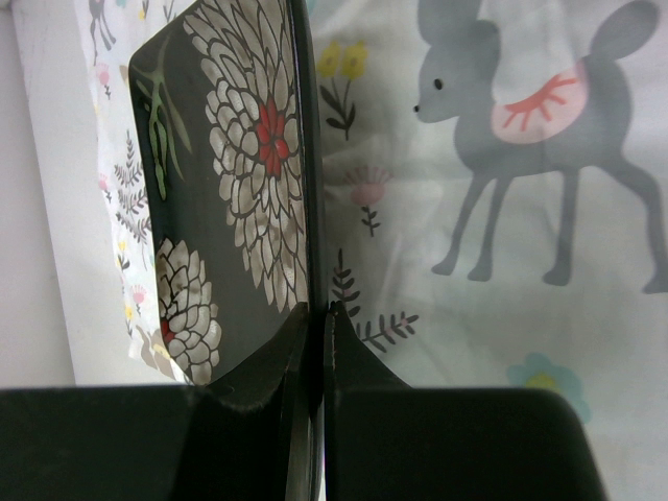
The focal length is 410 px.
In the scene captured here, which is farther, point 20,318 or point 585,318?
point 20,318

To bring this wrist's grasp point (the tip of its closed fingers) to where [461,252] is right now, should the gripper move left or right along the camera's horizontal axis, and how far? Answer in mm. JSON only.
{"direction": "right", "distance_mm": 49}

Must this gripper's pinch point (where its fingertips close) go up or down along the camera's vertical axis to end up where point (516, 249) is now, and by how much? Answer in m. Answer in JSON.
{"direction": "up", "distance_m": 0.020}

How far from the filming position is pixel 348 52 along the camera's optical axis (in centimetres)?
16.0

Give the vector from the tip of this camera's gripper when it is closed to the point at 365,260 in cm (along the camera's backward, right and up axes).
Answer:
(-2.3, 1.8, 1.6)

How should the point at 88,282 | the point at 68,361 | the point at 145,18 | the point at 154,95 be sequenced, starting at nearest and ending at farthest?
1. the point at 154,95
2. the point at 145,18
3. the point at 88,282
4. the point at 68,361

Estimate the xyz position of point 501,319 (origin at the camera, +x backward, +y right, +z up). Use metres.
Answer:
(-0.138, 0.056, -0.022)

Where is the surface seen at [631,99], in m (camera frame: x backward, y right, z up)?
(-0.103, 0.075, 0.039)

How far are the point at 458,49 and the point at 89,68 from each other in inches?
14.92

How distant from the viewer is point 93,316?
0.527 m

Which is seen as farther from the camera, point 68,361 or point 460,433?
point 68,361

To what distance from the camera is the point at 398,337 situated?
170mm

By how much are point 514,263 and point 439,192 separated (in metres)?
0.035

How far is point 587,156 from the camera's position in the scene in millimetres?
112

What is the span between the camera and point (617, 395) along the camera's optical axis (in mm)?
117

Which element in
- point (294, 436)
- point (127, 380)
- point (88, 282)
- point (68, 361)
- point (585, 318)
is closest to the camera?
point (294, 436)

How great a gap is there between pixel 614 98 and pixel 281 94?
108mm

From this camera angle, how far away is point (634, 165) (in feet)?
0.344

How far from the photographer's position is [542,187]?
0.121 metres

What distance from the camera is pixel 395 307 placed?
0.170 meters

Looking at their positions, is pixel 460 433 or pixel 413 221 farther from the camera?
pixel 413 221

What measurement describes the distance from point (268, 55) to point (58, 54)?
0.417 meters

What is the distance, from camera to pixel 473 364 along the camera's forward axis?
148 millimetres

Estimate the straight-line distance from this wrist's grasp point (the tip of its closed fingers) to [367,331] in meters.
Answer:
0.038

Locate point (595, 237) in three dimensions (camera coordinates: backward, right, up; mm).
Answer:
(-114, 72, 4)

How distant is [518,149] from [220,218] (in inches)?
5.27

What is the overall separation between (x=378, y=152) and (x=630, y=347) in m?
0.101
